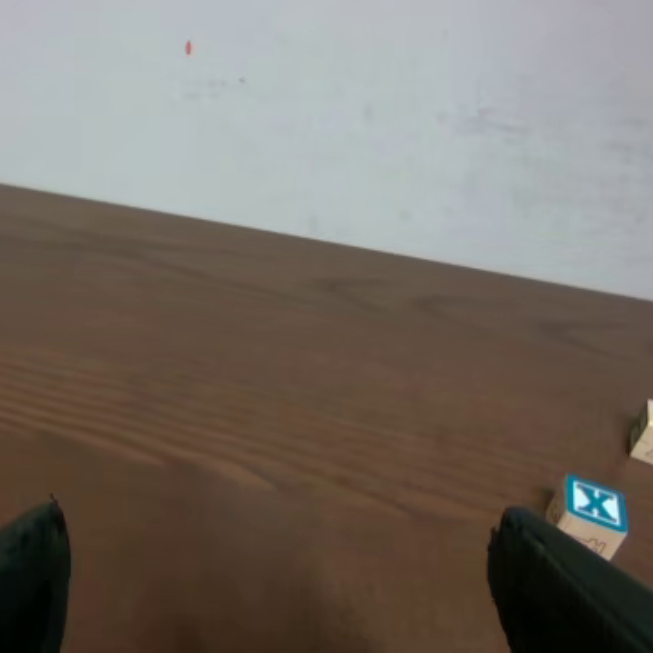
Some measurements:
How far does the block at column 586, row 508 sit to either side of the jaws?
Right: 154 millimeters.

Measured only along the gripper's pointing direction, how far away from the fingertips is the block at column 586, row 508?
Approx. 154 millimeters.

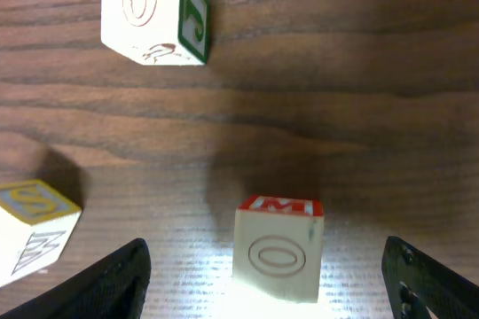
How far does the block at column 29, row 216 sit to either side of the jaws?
Left: 96 millimeters.

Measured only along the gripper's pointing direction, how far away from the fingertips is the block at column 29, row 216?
Approx. 25 millimeters.

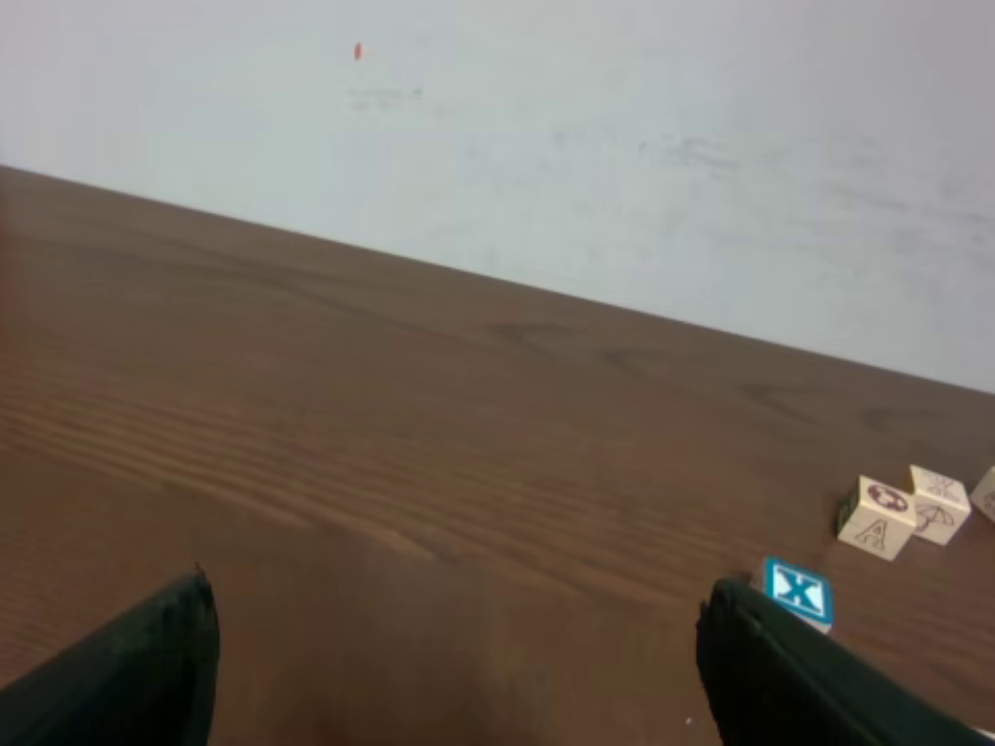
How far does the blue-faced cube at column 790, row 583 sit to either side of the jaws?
Right: 150 millimeters.

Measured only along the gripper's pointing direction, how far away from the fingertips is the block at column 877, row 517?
Approx. 225 millimeters.

